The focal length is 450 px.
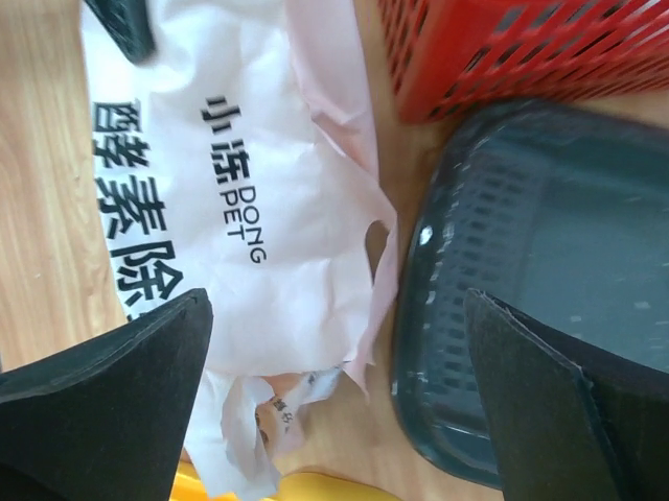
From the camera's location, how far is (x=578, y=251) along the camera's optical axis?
359 mm

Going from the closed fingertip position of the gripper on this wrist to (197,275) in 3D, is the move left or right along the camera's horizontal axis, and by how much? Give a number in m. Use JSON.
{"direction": "left", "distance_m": 0.050}

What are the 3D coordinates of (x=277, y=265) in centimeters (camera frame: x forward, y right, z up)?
(18.4, -2.3, -0.6)

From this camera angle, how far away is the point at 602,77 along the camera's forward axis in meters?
0.293

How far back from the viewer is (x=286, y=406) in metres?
0.200

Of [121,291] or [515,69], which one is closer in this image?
[121,291]

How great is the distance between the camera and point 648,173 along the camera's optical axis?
13.85 inches

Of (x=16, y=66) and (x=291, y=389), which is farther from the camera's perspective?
(x=16, y=66)

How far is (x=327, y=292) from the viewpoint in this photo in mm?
190

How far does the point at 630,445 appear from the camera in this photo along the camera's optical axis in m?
0.064

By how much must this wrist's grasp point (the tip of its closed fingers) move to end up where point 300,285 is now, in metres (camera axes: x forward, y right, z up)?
(0.038, -0.009, 0.003)

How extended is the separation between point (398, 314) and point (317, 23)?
197 millimetres

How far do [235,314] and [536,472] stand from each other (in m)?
0.123

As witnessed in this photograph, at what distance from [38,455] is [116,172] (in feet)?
0.375

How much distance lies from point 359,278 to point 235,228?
5.5 cm

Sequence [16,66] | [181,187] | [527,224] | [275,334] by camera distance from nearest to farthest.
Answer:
[181,187] < [275,334] < [527,224] < [16,66]

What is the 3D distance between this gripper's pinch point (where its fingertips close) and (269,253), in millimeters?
42

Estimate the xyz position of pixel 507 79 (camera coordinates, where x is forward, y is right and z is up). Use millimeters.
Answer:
(268, 104, 103)

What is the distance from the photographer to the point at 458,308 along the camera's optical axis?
0.280 meters

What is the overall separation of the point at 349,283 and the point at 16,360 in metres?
0.292

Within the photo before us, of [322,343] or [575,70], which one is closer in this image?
[322,343]

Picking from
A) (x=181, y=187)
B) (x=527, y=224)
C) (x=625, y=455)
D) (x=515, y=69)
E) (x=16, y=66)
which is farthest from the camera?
(x=16, y=66)

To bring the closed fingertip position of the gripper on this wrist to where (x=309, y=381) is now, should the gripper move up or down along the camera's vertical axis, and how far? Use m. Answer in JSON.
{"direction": "down", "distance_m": 0.044}

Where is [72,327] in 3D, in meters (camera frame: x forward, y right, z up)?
(0.339, -0.198, -0.058)

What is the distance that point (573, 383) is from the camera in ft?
0.261

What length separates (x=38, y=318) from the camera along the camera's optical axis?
1.108ft

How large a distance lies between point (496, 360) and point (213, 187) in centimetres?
11.3
